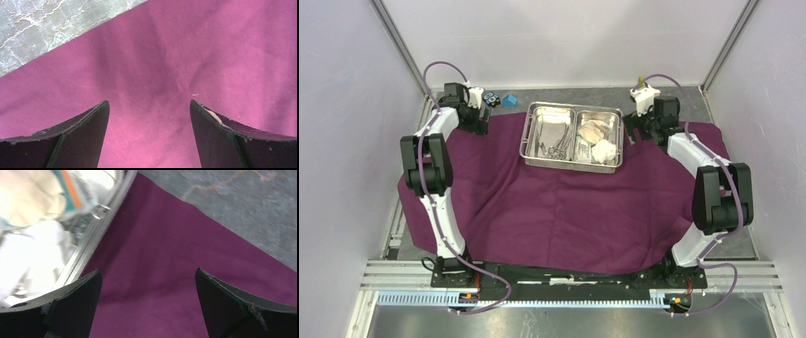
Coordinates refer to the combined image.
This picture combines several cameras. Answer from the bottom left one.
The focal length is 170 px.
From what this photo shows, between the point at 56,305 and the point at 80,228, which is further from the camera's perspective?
the point at 80,228

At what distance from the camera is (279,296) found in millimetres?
298

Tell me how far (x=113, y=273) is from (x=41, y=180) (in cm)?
14.6

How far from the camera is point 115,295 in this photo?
0.238 meters

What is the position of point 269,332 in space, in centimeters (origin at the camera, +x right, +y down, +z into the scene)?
(4.3, 2.8, 5.8)

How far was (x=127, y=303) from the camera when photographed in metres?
0.241

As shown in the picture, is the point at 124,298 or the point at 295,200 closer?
the point at 124,298

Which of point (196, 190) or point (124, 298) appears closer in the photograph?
point (124, 298)

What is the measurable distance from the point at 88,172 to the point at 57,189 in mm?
45

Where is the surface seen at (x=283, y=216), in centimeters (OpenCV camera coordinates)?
(25.0, -7.0, 30.4)

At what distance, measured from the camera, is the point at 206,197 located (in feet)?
0.891

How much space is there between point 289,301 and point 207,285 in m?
0.292

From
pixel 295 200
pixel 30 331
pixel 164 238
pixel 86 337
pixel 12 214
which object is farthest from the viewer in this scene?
pixel 295 200

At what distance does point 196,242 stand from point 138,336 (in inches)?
6.60

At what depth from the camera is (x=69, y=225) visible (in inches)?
8.56

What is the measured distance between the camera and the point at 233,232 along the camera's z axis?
28.1 centimetres

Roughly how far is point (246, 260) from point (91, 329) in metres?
0.271

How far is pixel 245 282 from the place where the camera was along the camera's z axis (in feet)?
0.933

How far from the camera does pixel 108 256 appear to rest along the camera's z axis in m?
0.237

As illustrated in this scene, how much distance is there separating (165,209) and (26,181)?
18.1cm

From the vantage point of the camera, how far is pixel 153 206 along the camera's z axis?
0.251 m

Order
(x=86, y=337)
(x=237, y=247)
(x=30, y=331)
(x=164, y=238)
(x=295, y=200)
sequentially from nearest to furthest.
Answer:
(x=30, y=331)
(x=86, y=337)
(x=164, y=238)
(x=237, y=247)
(x=295, y=200)

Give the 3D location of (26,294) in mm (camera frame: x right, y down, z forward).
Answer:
(-145, 49, 197)
